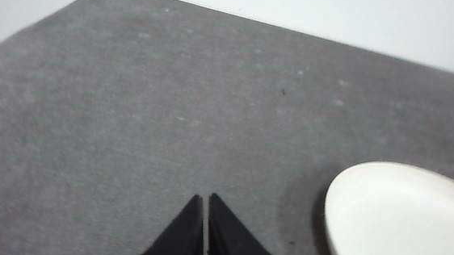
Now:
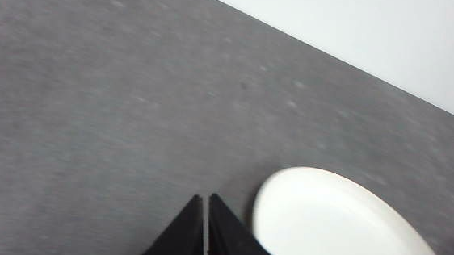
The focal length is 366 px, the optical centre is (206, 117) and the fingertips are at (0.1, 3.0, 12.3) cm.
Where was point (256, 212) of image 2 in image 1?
[326, 217]
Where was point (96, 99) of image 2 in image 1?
[137, 124]
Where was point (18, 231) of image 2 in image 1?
out of view
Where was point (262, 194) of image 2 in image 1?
[328, 196]
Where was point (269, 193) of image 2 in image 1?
[336, 194]
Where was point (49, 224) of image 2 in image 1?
[108, 252]
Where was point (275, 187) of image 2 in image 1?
[342, 187]
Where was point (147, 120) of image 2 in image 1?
[191, 137]
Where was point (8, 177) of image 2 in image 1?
[60, 208]
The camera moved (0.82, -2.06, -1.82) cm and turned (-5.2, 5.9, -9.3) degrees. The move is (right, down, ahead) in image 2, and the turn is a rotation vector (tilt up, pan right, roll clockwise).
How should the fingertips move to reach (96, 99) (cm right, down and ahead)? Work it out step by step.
Match in image 1: (137, 124)
Lens distortion: small
With the camera's turn undone = (137, 124) rotated by (5.2, -5.9, 9.3) degrees = (99, 76)
Disparity in y = 76 - 99 = -23 px
Pixels from centre = 76 - 117 = -41 px
Depth = (focal length * move down - pixels from centre * move ahead) / disparity = (366 * (-2.06) - (-41) * (-1.82)) / (-23) = (-753.96 - 74.62) / (-23) = -828.58 / (-23) = 36.0 cm
Right of the camera = (x - centre x) * depth / focal length = (96 - 206) * 36.0 / 366 = -10.8 cm
Down from the camera = (y - centre y) * depth / focal length = (99 - 117) * 36.0 / 366 = -1.8 cm
Offset = (right, down, depth) - fingertips = (-10.8, -1.8, 36.0) - (0.1, 3.0, 12.3) = (-10.9, -4.8, 23.7) cm
Between the fingers? no
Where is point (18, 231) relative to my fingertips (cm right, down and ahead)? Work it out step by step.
Match in image 1: out of view, so can't triangulate
Estimated depth ~ 23.4 cm
Right of the camera = (x - centre x) * depth / focal length = (18 - 206) * 23.4 / 366 = -12.0 cm
Down from the camera = (y - centre y) * depth / focal length = (231 - 117) * 23.4 / 366 = 7.3 cm
Offset = (right, down, depth) - fingertips = (-12.0, 7.3, 23.4) - (0.1, 3.0, 12.3) = (-12.1, 4.3, 11.1) cm
Between the fingers? no
